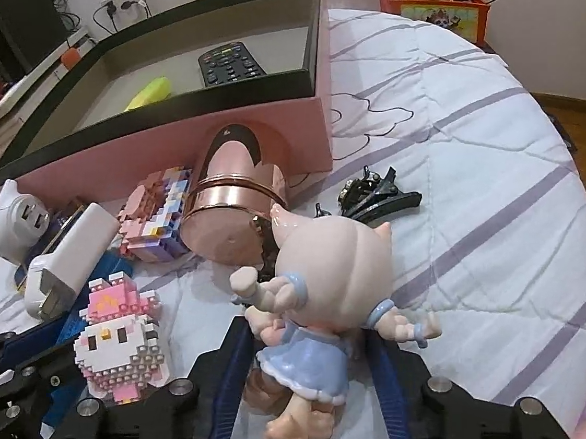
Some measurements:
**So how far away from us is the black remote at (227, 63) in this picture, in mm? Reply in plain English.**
Measured from the camera, the black remote at (227, 63) is 221 mm away.

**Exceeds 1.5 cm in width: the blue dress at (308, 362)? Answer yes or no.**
Yes.

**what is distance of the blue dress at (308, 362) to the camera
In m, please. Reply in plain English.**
The estimated depth of the blue dress at (308, 362) from the camera is 0.096 m.

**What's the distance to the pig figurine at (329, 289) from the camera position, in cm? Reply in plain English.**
In camera coordinates, the pig figurine at (329, 289) has a depth of 9.1 cm.

